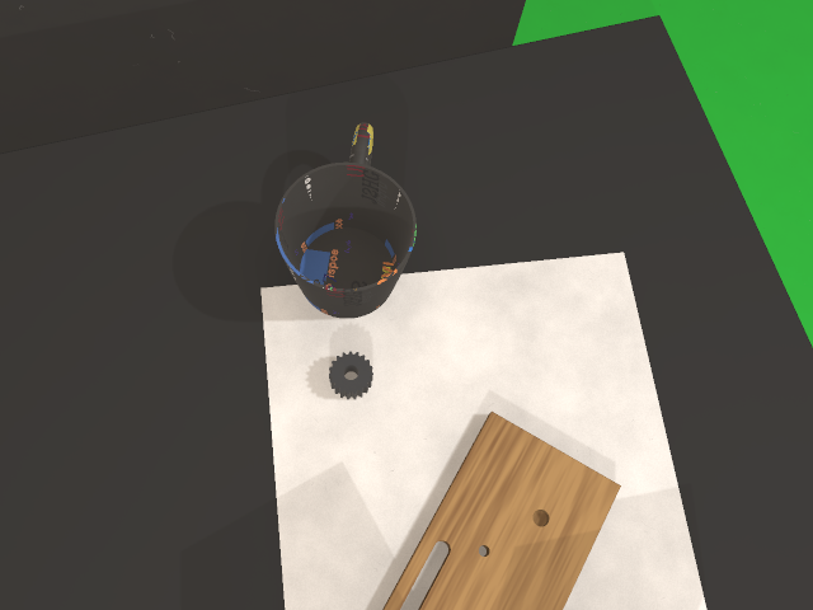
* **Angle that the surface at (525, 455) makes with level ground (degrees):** 0
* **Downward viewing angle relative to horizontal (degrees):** 71
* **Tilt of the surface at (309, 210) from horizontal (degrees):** 84
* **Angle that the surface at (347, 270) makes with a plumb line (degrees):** 90
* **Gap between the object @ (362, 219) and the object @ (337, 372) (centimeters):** 2.2
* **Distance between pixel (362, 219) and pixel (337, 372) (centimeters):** 9.7
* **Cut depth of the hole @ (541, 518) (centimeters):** 0.6
